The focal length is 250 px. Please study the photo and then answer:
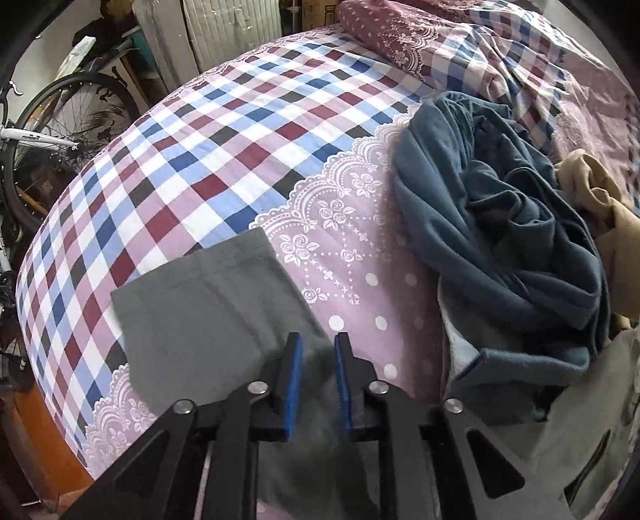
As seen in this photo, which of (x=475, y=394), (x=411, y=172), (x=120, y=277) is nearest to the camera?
(x=475, y=394)

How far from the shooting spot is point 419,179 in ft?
0.571

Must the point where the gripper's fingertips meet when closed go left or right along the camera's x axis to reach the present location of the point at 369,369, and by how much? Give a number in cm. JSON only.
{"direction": "right", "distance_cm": 2.2}

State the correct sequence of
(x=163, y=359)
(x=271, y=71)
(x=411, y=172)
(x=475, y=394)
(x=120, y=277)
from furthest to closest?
(x=271, y=71)
(x=411, y=172)
(x=120, y=277)
(x=163, y=359)
(x=475, y=394)

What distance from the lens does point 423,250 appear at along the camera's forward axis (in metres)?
0.157

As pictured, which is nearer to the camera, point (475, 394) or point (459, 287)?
point (475, 394)

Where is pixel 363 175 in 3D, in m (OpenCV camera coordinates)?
(0.041, -0.089, 0.198)

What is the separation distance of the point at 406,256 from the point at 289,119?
0.183 meters

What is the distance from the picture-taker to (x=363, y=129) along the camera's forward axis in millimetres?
218

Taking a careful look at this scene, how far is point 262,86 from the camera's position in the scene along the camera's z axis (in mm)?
243

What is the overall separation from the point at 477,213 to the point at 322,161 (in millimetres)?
138

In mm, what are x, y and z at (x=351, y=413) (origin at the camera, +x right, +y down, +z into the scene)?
(12, 44, 71)

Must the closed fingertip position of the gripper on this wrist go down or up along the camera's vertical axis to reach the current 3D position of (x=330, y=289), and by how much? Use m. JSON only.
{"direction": "up", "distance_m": 0.028}

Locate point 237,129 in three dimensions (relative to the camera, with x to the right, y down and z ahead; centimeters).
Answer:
(-8.0, -15.4, 21.2)

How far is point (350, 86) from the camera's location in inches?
9.67

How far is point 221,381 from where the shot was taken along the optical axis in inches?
5.06

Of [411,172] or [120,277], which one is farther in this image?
[411,172]

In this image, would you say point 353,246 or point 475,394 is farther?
point 353,246

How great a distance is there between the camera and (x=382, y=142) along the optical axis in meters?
0.213

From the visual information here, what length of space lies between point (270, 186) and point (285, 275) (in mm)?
85

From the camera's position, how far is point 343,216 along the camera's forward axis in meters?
0.182

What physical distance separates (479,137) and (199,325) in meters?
0.302

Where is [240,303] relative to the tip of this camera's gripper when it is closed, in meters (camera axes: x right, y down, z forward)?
(-0.043, -0.020, 0.008)

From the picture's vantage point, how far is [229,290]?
0.141 meters

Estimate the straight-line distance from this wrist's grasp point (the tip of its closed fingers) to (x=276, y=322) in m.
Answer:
0.025

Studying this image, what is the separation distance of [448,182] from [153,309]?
0.242 metres

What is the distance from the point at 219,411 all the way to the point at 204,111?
0.996 ft
